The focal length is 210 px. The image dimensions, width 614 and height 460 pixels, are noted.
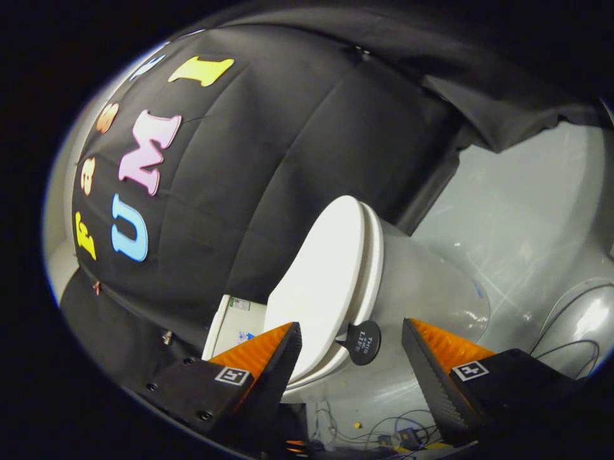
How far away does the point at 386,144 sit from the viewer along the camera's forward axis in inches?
24.92

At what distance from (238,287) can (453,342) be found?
876mm

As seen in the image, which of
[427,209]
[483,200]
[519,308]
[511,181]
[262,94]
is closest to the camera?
[519,308]

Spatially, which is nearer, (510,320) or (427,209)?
(510,320)

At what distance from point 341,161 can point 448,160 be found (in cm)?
41.5

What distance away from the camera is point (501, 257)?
30.5 centimetres

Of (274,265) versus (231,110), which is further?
(274,265)

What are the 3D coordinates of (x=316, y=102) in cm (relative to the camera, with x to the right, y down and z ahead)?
(0.3, -48.5, 57.7)

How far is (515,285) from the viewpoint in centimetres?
23.8

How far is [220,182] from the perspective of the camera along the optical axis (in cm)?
68.1

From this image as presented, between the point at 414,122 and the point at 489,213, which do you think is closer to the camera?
the point at 489,213

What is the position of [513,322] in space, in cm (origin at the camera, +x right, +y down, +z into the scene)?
(36.5, 19.9, 20.1)

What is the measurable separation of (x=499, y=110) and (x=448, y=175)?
36.8 centimetres

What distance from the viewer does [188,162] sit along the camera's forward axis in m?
0.645

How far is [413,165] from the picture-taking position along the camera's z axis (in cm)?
66.1

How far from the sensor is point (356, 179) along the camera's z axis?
68.4cm

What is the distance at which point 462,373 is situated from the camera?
48 mm

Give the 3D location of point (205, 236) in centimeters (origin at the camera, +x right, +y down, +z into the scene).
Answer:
(-40.0, 2.2, 75.3)

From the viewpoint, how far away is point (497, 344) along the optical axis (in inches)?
8.11

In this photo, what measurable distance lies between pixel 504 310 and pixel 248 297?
35.81 inches

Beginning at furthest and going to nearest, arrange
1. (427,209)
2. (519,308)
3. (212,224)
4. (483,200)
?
(212,224)
(427,209)
(483,200)
(519,308)

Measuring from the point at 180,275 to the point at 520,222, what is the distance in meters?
1.209

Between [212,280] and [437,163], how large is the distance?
3.529 ft
